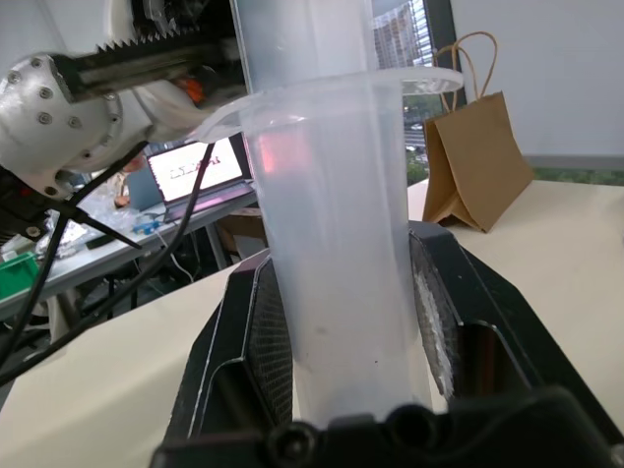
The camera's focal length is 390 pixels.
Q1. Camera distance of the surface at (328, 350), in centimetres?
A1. Around 8.7 cm.

